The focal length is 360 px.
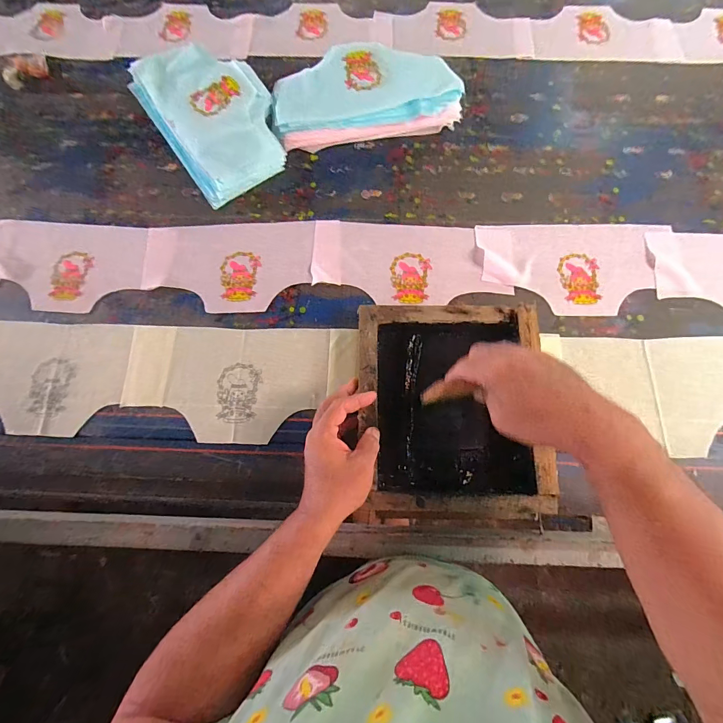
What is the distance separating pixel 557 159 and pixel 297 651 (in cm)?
76.9

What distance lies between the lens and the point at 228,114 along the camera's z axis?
595 mm

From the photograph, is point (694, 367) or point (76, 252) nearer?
point (694, 367)

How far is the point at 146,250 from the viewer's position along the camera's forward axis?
1.889 feet

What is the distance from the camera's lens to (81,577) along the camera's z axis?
4.229ft

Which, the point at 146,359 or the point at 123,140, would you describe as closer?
the point at 146,359

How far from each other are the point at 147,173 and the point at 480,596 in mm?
789

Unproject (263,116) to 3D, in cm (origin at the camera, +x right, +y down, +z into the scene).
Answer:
(-16.1, -40.0, 59.1)

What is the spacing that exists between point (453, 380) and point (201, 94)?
626 mm

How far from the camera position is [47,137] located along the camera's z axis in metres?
0.632

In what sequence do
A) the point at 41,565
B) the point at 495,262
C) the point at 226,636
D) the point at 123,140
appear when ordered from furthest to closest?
the point at 41,565 → the point at 123,140 → the point at 495,262 → the point at 226,636

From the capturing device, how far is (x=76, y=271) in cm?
56.7

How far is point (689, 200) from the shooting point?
0.574m

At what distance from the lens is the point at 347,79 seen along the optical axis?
59.9 centimetres

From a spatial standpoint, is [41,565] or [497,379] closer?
[497,379]

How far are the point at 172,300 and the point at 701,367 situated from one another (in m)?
0.772

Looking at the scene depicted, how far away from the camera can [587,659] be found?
1182 millimetres

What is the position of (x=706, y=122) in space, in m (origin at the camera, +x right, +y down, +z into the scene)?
(0.594, -0.411, 0.622)

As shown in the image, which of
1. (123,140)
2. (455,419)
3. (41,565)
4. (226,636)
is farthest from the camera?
(41,565)

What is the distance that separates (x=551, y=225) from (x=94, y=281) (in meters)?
0.722

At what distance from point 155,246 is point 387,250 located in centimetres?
37.0

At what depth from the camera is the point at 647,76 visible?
0.652m

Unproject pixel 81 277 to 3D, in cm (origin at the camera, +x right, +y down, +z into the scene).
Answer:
(-43.5, -13.1, 56.3)
